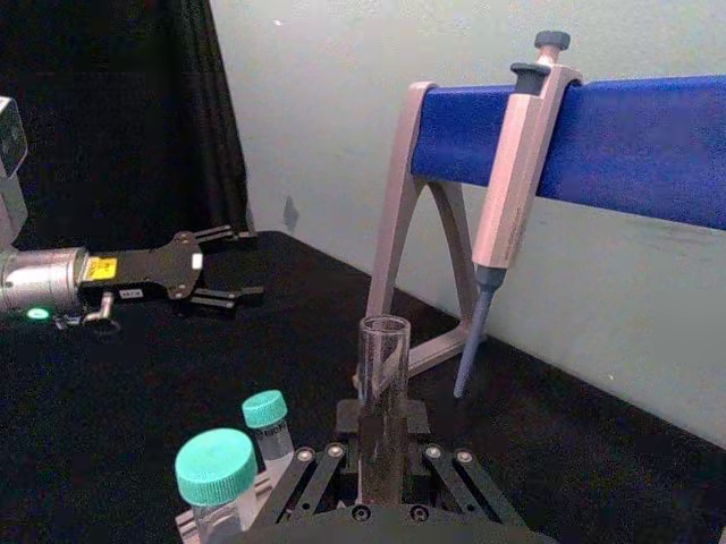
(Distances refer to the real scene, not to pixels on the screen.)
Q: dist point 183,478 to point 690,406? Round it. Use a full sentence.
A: In the real scene, point 183,478 and point 690,406 are separated by 38 cm, point to point.
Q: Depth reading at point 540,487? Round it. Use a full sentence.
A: The depth of point 540,487 is 32 cm.
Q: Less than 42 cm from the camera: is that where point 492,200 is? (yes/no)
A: Yes.
